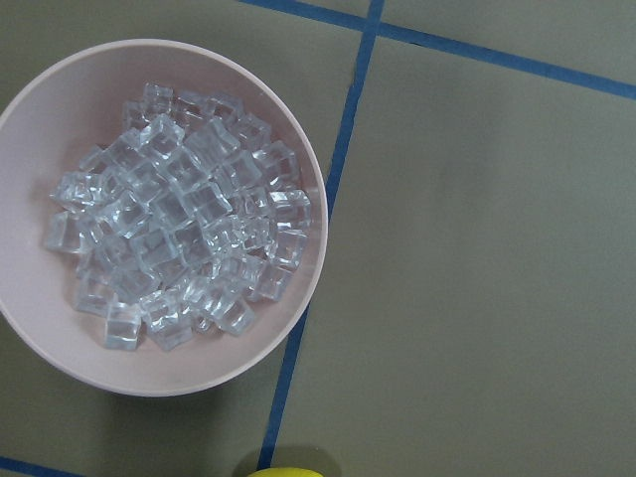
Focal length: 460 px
the spot at (135,430) depth from viewpoint (cm) = 36.5
camera distance difference the spot at (386,382) vs the spot at (79,88) (cm) = 8.7
the spot at (447,355) camera range (cm) = 36.1
the spot at (220,40) distance from lens (cm) = 34.6
